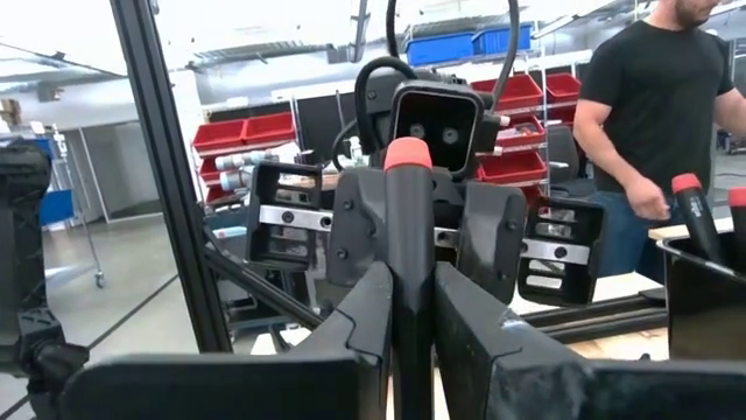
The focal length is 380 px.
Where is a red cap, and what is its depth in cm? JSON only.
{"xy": [408, 154], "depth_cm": 10.9}
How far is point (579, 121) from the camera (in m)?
1.224
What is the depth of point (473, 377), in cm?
6.8
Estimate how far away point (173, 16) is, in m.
4.009
